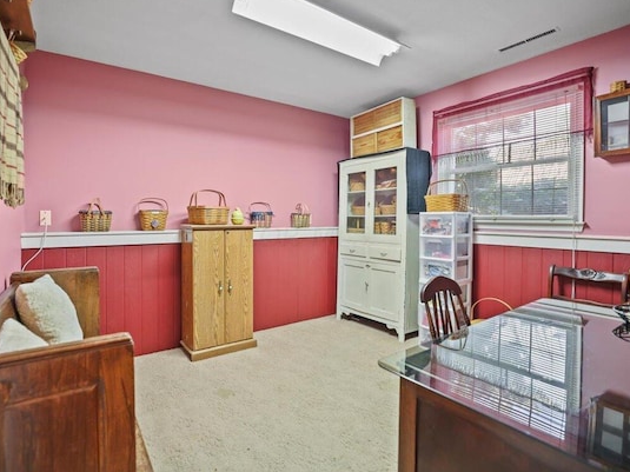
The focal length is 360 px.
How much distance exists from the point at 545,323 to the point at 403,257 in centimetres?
183

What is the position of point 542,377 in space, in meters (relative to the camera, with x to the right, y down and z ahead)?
(0.68, 0.43, 1.12)

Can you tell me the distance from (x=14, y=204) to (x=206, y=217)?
1.57 m

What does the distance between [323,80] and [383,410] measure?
8.96 feet

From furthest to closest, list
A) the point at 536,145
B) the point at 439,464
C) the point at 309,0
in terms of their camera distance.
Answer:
the point at 536,145
the point at 309,0
the point at 439,464

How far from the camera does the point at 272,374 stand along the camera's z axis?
2679 millimetres

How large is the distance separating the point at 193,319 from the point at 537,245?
9.40 feet

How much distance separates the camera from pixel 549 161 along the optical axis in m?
2.90

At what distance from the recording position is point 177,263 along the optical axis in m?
3.21

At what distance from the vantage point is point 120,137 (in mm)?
2926

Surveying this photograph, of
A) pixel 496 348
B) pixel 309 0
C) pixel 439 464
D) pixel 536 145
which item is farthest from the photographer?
pixel 536 145

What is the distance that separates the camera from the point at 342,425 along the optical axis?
205cm

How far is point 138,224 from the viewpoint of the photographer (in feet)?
10.00

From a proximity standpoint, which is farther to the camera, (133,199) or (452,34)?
(133,199)

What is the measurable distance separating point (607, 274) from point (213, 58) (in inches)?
127

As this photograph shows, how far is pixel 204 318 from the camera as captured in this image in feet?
9.79

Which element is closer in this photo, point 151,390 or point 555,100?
point 151,390

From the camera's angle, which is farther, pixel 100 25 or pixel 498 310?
pixel 498 310

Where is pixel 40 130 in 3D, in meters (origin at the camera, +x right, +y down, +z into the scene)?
(-2.10, -0.81, 2.59)

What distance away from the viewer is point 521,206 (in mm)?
3078

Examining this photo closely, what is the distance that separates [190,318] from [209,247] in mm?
636

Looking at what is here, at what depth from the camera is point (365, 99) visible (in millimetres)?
3824

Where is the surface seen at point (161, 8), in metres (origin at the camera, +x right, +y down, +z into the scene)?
(-0.94, -1.39, 2.11)
